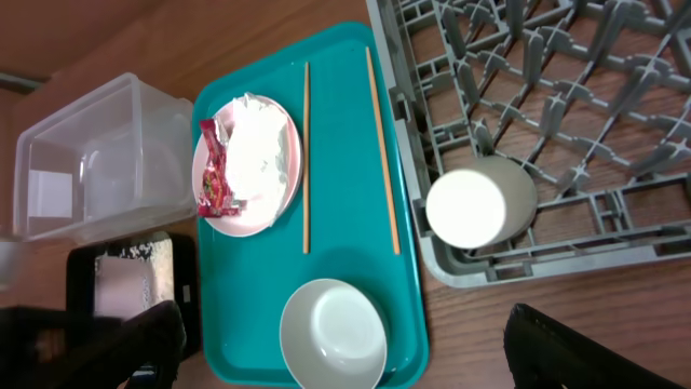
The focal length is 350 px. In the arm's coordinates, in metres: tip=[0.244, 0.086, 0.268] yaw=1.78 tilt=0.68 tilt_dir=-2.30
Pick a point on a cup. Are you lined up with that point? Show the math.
Cup: at (471, 205)
Going straight down, the gripper lands at: (449, 265)
Gap right in the picture ≈ 0.017 m
Gap up in the picture ≈ 0.042 m
Picture right, in the arm's axes = (cos(yaw), sin(yaw)) = (cos(1.78), sin(1.78)) = (-0.208, 0.978)
Picture up, in the arm's axes = (-sin(yaw), cos(yaw)) = (-0.978, -0.208)
Move = gap right * picture right + gap up * picture up = 0.017 * (-0.208, 0.978) + 0.042 * (-0.978, -0.208) = (-0.045, 0.008) m
Goal = tip + move = (0.244, 0.086) + (-0.045, 0.008) = (0.199, 0.094) m
Length of the move = sqrt((-0.045)^2 + 0.008^2) = 0.046 m
Lined up (within 0.02 m)? 0.046 >= 0.02, so no
